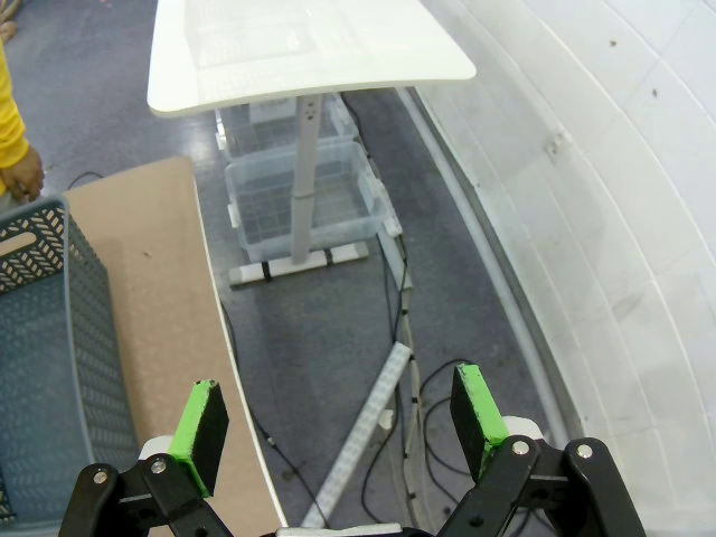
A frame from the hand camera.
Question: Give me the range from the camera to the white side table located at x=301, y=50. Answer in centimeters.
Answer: 62.9 centimeters.

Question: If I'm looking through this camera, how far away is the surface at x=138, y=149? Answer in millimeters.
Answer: 1547 millimeters.

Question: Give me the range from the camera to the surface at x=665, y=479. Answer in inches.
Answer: 32.9 inches.

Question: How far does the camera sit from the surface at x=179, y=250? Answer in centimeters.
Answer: 44.3 centimeters.

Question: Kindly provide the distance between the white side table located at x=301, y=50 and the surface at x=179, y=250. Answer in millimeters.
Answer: 423 millimeters.

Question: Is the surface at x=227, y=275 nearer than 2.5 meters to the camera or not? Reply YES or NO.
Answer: YES.

